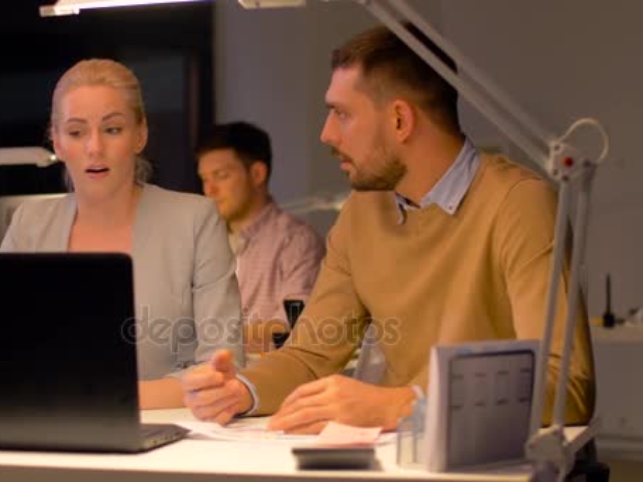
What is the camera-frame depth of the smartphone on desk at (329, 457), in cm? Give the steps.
Edge pixels: (294, 457), (376, 458)
Actual size across the view ≈ 10.8 cm
Size in pixels = sqrt((376 - 294)^2 + (458 - 457)^2) = 82 px
Focal length ≈ 1250 px
Distance from the camera = focal length * actual size / size in pixels = 1250 * 10.8 / 82 = 164.6 cm
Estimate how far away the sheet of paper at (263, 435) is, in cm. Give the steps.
Edge pixels: (185, 428), (395, 433)
Actual size across the view ≈ 34.4 cm
Size in pixels = sqrt((395 - 185)^2 + (433 - 428)^2) = 210 px
Distance from the camera = focal length * actual size / size in pixels = 1250 * 34.4 / 210 = 204.8 cm
